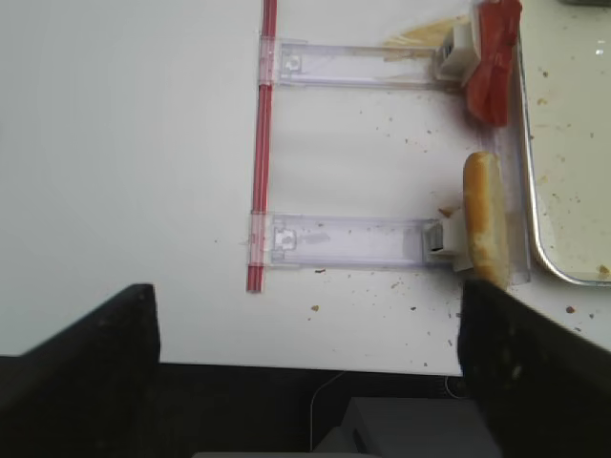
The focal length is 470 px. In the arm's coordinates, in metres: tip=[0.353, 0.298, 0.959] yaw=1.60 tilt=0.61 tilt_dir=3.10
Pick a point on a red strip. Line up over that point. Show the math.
Red strip: pixel (253, 281)
Where the gripper would land: (292, 316)
Error right in the picture ≈ -0.026 m
Error up in the picture ≈ 0.025 m
Picture right, in the arm's axes = (cos(yaw), sin(yaw)) = (cos(1.60), sin(1.60)) = (-0.029, 1.000)
Picture up, in the arm's axes = (-sin(yaw), cos(yaw)) = (-1.000, -0.029)
Move = error right * picture right + error up * picture up = -0.026 * (-0.029, 1.000) + 0.025 * (-1.000, -0.029) = (-0.024, -0.027) m
New position = tip + move = (0.353, 0.298) + (-0.024, -0.027) = (0.329, 0.271) m
Distance to move = sqrt((-0.024)^2 + (-0.027)^2) = 0.036 m
Lined up before the move (within 0.02 m)? 0.036 >= 0.02, so no
